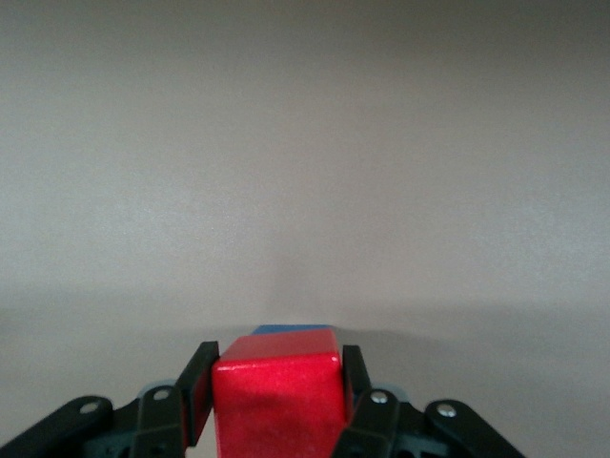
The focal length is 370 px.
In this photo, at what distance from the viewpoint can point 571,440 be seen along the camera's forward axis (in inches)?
9.00

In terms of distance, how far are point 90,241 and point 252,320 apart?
12.9 centimetres

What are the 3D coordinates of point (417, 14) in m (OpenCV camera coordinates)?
(0.079, -0.154, 0.261)

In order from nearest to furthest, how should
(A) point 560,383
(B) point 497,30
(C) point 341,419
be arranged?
(C) point 341,419 → (A) point 560,383 → (B) point 497,30

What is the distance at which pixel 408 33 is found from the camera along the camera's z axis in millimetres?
260

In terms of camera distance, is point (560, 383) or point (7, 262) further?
point (7, 262)

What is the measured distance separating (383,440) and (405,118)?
21.4 centimetres

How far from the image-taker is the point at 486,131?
9.84 inches

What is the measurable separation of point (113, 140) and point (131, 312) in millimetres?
124

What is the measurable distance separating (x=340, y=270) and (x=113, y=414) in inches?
6.32

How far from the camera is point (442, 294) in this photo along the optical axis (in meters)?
0.24

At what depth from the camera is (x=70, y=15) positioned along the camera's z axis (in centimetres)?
27.8

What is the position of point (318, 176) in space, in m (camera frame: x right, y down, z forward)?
(0.008, -0.037, 0.254)

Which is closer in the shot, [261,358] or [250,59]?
[261,358]

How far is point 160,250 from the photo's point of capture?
0.840ft

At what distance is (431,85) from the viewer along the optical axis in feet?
0.84

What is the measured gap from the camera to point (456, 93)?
254mm
